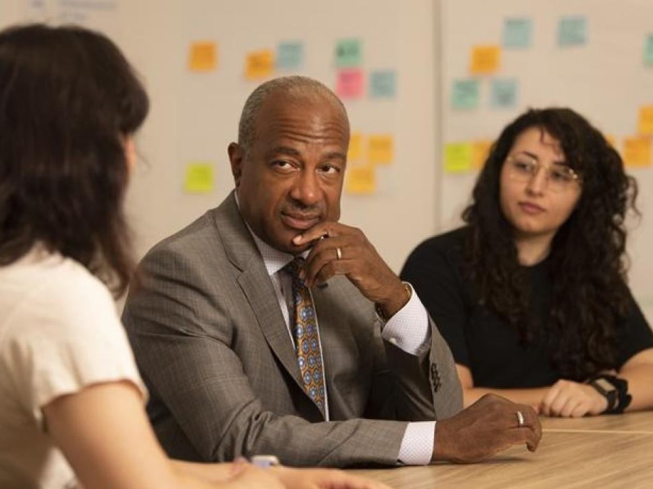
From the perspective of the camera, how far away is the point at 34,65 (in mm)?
1431

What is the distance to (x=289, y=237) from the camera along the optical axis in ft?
8.13

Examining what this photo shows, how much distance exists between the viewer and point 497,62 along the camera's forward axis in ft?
15.2

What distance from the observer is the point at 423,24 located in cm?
474

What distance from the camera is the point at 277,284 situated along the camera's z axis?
98.9 inches

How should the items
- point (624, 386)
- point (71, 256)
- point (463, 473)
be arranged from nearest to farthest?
1. point (71, 256)
2. point (463, 473)
3. point (624, 386)

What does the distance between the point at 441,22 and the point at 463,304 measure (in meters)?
1.65

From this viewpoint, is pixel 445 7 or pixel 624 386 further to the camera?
pixel 445 7

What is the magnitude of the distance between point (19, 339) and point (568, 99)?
11.6ft

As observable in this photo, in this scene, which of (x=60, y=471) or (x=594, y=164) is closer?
(x=60, y=471)

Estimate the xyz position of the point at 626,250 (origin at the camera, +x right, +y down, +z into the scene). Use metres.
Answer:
(1.13, 0.02, 4.51)

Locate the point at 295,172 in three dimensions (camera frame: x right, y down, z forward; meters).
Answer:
(-0.07, -0.15, 2.51)

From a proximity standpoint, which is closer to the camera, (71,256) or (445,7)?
(71,256)

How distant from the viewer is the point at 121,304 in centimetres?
450

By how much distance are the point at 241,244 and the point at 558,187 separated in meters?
1.34

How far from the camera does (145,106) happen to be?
1526 mm

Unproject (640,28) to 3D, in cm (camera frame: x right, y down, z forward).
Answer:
(118, -81, 451)

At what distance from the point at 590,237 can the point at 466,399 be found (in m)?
0.71

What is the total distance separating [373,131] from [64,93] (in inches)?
134

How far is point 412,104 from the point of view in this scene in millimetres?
4754

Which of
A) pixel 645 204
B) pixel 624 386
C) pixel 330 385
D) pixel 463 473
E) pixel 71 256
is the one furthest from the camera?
pixel 645 204

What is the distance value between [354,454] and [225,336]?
0.36 metres

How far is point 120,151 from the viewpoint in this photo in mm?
1472
